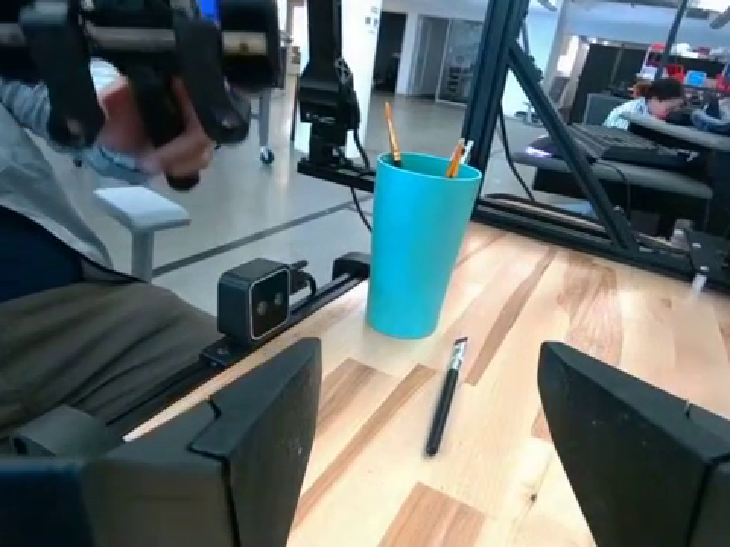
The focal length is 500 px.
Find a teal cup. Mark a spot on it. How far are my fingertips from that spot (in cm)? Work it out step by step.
Where the fingertips would meet: pixel (432, 359), depth ≈ 10.9 cm
Teal cup: pixel (423, 199), depth ≈ 33.2 cm
Forward = object depth − fingertip depth = 33.2 − 10.9 = 22.3 cm
Right of the fingertips ≈ 1.5 cm
Down from the fingertips ≈ -6.9 cm
Distance = √(forward² + right² + down²) = √(22.3² + 1.5² + (-6.9)²) = 23.4 cm
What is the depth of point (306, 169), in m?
0.793
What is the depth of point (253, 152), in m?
4.408
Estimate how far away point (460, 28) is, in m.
5.699
